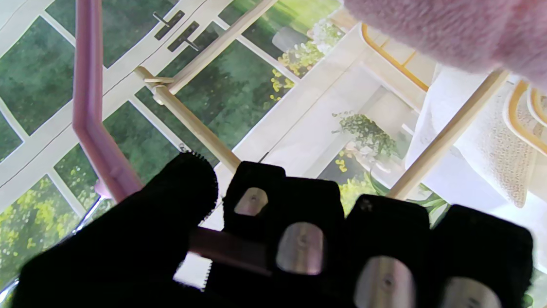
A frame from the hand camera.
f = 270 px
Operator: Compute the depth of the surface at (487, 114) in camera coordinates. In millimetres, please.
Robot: 416 mm
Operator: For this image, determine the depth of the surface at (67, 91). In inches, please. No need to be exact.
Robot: 20 in
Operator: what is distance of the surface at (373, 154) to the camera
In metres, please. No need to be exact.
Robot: 0.44 m
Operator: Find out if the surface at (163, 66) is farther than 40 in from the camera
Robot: no
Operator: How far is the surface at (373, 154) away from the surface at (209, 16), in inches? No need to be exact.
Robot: 16 in
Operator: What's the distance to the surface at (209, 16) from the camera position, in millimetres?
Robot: 522 mm
